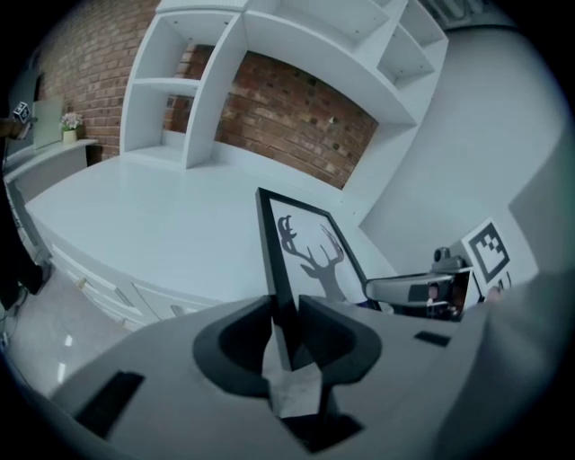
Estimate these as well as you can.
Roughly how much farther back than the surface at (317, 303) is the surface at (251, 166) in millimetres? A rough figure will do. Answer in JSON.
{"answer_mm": 487}
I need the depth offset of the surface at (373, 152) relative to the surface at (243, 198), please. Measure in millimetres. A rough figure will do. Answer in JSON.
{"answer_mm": 200}
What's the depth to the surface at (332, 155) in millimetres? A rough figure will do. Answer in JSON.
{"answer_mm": 680}
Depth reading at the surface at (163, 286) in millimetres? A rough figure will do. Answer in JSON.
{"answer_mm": 119}
